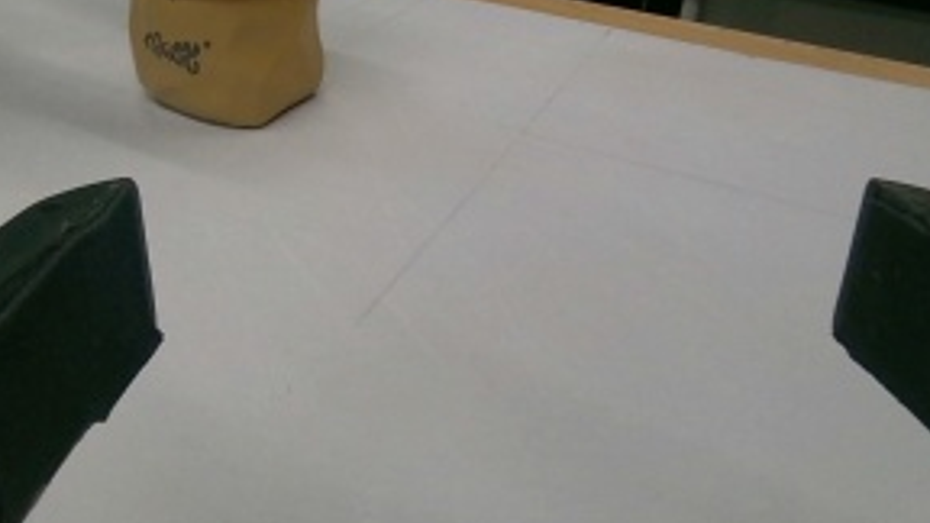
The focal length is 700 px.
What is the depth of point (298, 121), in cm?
31.2
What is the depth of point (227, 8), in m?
0.274
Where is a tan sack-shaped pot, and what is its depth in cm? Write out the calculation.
Pixel: (224, 1)
Endpoints: (130, 16), (314, 16)
Apparent span = 314 − 130 = 184 px
Actual span ≈ 7.7 cm
Distance = focal length × actual span / apparent span = 700 × 7.7 / 184 = 29.3 cm
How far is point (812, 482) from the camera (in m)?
0.169
